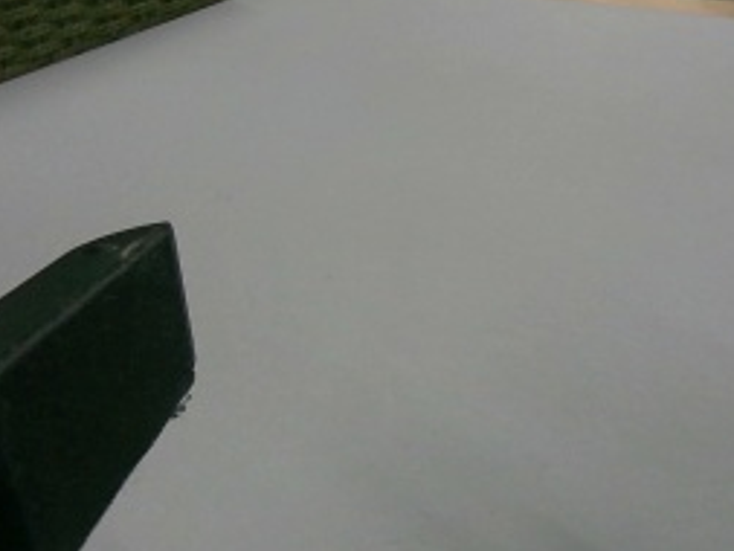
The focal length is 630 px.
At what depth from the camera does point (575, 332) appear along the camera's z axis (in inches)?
6.92

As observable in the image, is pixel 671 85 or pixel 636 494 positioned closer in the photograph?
pixel 636 494

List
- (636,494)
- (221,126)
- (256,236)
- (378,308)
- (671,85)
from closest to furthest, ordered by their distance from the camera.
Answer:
(636,494), (378,308), (256,236), (671,85), (221,126)

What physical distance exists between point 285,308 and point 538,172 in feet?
0.38

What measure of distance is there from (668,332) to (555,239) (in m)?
0.06

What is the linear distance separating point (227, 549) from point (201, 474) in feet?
0.08

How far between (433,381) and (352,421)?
0.02 meters

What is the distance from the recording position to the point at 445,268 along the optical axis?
211 mm

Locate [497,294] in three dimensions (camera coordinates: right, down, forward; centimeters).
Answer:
(4.2, 0.6, 19.6)

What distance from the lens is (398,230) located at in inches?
9.21

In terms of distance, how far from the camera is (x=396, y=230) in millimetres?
235

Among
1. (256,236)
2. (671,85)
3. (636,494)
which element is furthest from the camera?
(671,85)

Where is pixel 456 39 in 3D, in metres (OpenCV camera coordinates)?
(0.057, -0.148, 0.386)

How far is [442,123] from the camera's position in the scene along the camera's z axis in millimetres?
298

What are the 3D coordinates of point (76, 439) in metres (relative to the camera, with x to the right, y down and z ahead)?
(-0.029, 0.017, 0.070)

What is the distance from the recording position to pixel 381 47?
1.286 feet

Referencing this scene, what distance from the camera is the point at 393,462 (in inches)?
6.11

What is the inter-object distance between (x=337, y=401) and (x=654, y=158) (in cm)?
16.2

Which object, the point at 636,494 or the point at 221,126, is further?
the point at 221,126

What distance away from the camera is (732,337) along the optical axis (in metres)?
0.16

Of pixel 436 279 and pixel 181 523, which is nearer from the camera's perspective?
pixel 181 523

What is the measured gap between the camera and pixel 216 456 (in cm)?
17.0

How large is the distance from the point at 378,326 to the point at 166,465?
0.224ft
